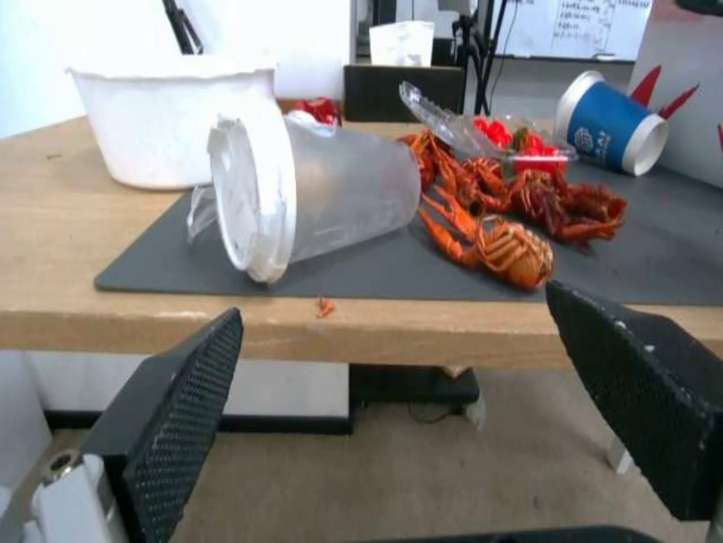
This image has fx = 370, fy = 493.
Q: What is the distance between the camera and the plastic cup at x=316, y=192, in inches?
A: About 9.1 inches from the camera.
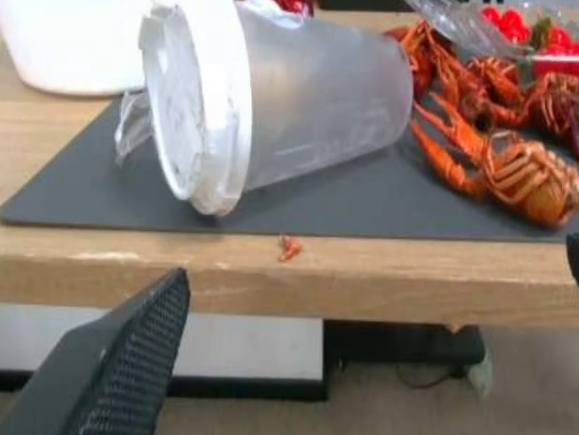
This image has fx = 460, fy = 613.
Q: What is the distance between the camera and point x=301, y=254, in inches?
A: About 9.1 inches from the camera.
